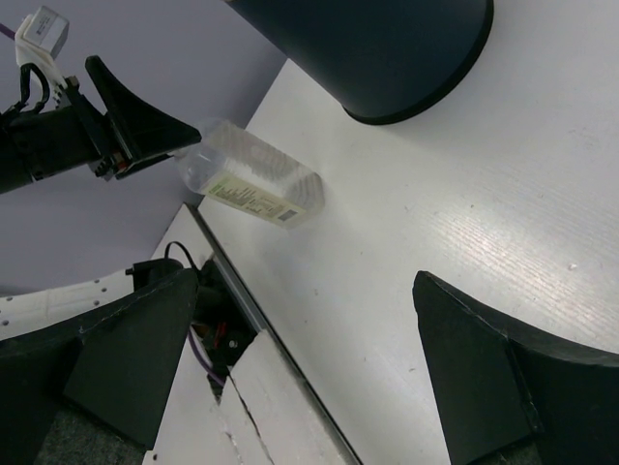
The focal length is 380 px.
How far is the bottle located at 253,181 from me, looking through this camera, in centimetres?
That's 45.9 cm.
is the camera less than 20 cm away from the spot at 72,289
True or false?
false
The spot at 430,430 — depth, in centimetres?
Its depth is about 35.3 cm.
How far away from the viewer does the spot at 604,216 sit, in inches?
Maybe 12.2 in.
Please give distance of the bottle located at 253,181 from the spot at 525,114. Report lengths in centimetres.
About 30.3 cm.
